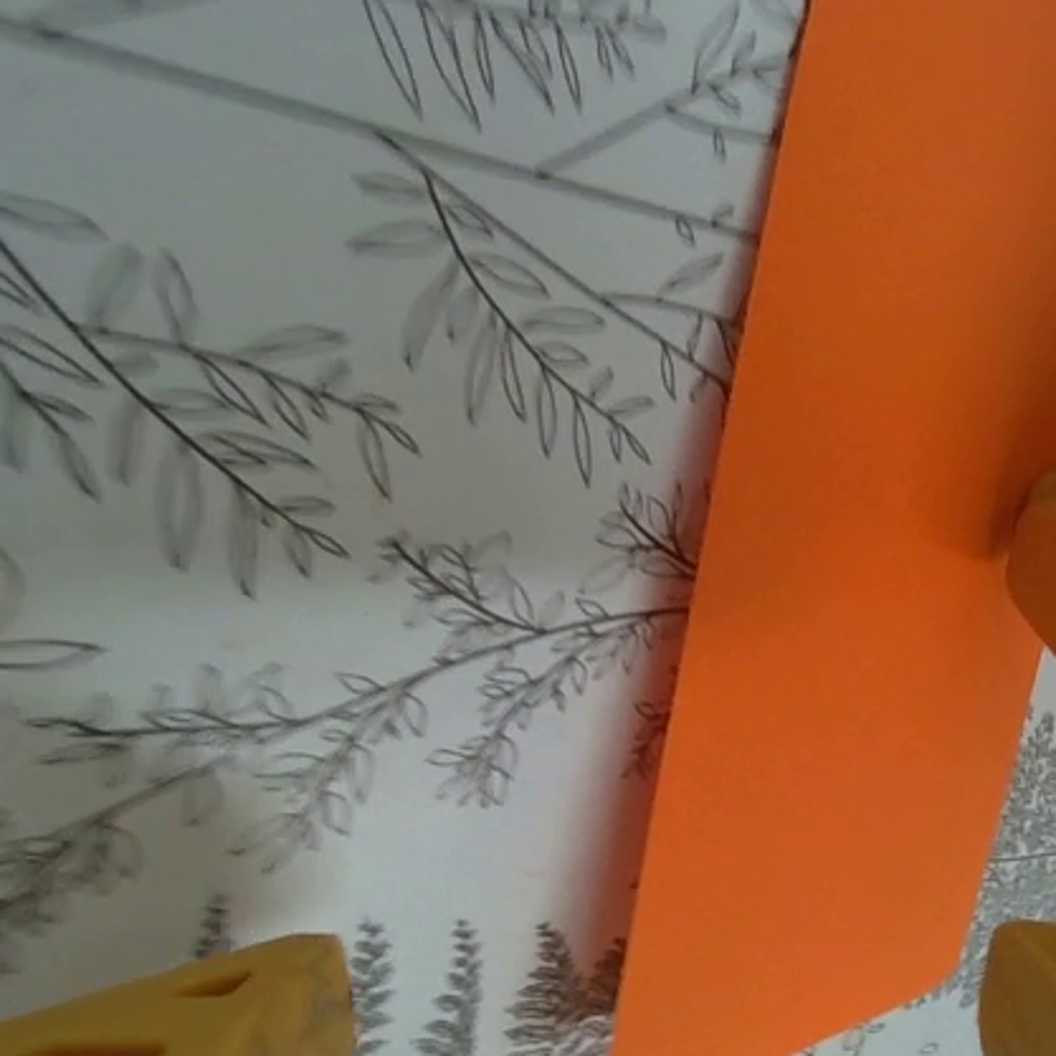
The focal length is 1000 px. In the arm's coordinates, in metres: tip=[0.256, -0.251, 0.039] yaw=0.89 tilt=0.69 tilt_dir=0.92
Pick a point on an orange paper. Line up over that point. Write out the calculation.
Orange paper: pixel (1006, 176)
Spot straight below the gripper: (493, 823)
Gap right in the image ≈ 0.084 m
Gap up in the image ≈ 0.067 m
Image right, in the arm's axes = (cos(yaw), sin(yaw)) = (cos(0.89), sin(0.89)) = (0.629, 0.777)
Image up, in the arm's axes = (-sin(yaw), cos(yaw)) = (-0.777, 0.629)
Move = gap right × image right + gap up × image up = 0.084 × (0.629, 0.777) + 0.067 × (-0.777, 0.629) = (0.001, 0.107) m
New position = tip + move = (0.256, -0.251) + (0.001, 0.107) = (0.257, -0.144) m
Distance to move = √(0.001² + 0.107²) = 0.107 m
Lined up before the move (within 0.02 m)? 0.107 ≥ 0.02, so no
